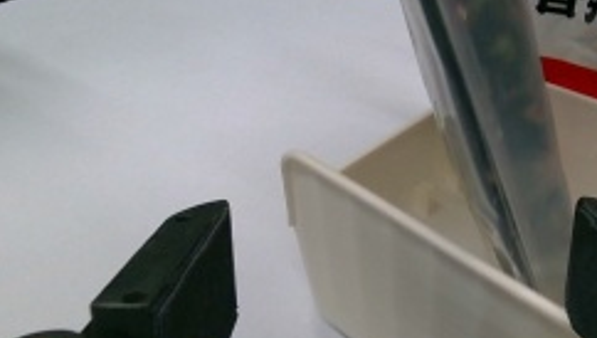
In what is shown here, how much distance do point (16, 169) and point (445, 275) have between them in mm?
298

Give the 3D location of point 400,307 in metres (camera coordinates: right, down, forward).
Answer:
(0.031, 0.042, 0.160)

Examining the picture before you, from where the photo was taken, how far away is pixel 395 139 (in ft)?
0.77

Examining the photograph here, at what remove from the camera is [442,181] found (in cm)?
26.5

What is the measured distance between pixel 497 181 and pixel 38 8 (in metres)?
0.57

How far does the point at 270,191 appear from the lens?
300mm

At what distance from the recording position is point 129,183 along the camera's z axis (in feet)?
1.05

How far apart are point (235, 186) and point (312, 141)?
59mm

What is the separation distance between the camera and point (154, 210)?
0.30m

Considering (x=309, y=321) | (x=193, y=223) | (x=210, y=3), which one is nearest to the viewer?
(x=193, y=223)

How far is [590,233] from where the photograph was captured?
85mm

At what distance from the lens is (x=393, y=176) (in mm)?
240

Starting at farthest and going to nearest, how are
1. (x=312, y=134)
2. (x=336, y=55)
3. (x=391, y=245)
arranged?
(x=336, y=55) > (x=312, y=134) > (x=391, y=245)

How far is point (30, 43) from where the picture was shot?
1.660 ft

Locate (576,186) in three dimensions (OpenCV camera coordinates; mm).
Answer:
(134, 8, 246)

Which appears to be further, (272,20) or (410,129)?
(272,20)

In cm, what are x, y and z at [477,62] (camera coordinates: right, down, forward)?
(4.2, -2.5, 12.5)

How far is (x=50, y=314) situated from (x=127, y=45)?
0.973 ft

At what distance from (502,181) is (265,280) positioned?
0.450 ft

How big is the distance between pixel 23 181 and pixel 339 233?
0.24 meters

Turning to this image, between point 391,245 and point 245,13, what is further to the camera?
point 245,13

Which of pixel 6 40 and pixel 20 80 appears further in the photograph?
pixel 6 40

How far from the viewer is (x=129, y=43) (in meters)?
0.49
